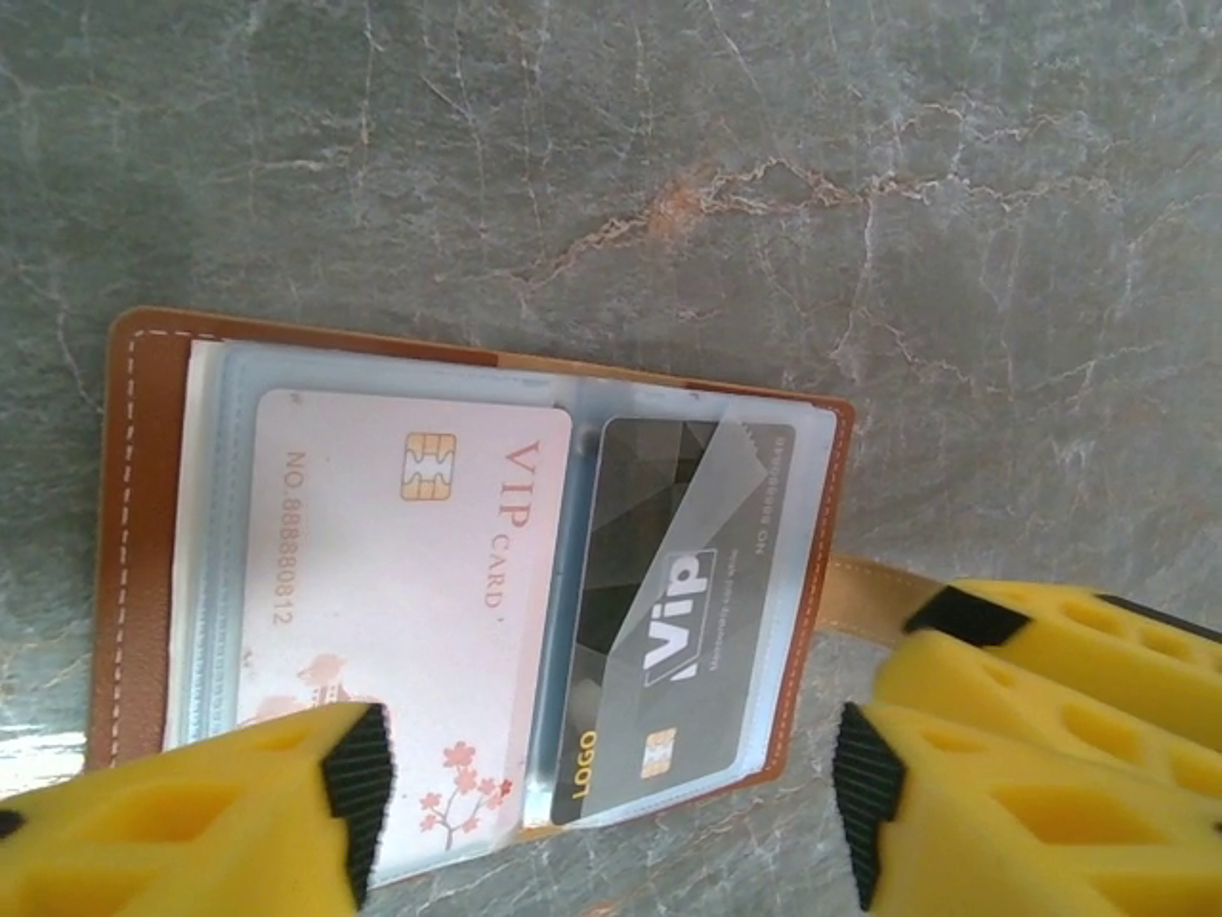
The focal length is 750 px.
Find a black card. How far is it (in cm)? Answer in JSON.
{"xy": [659, 679], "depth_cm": 16.5}
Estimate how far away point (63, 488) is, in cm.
10.5
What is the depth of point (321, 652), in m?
0.120
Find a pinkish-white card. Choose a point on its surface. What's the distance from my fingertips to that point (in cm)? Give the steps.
Where the fingertips would meet: at (611, 738), depth ≈ 9.4 cm
Pinkish-white card: at (405, 514), depth ≈ 12.3 cm
Ahead = object depth − fingertip depth = 12.3 − 9.4 = 2.9 cm
Right of the fingertips ≈ -3.3 cm
Down from the fingertips ≈ -2.6 cm
Straight-line distance = √(ahead² + right² + down²) = √(2.9² + (-3.3)² + (-2.6)²) = 5.1 cm
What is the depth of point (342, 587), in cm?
12.0
